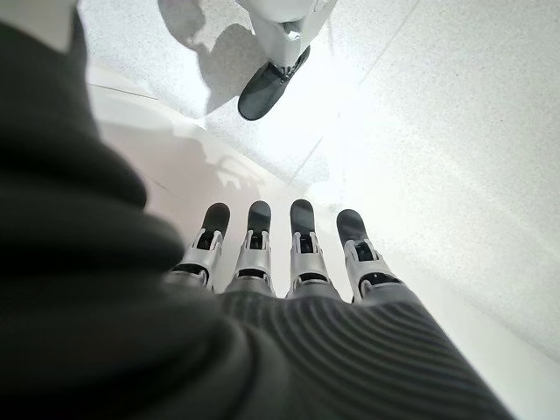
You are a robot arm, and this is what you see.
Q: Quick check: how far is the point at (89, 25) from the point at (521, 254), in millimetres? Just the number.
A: 1061
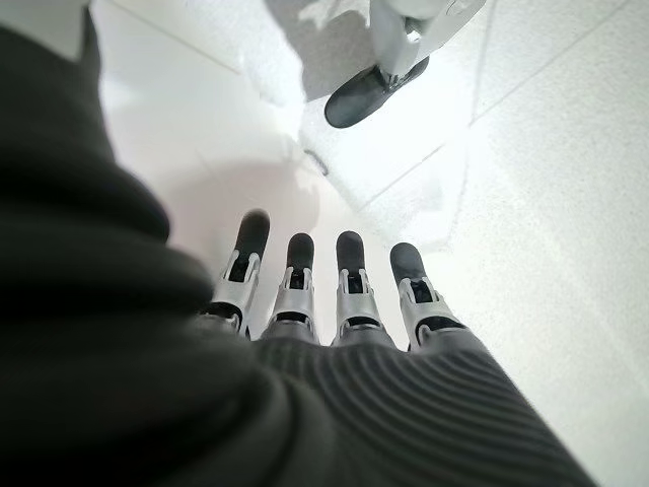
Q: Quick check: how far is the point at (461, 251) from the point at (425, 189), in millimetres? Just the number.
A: 134
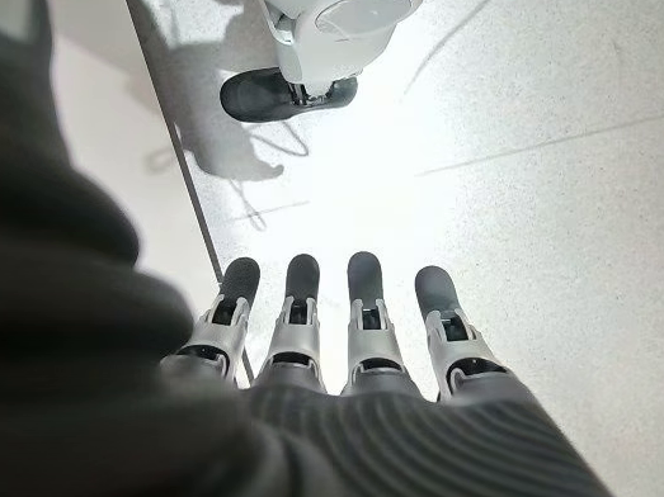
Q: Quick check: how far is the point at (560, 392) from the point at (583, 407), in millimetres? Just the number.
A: 46
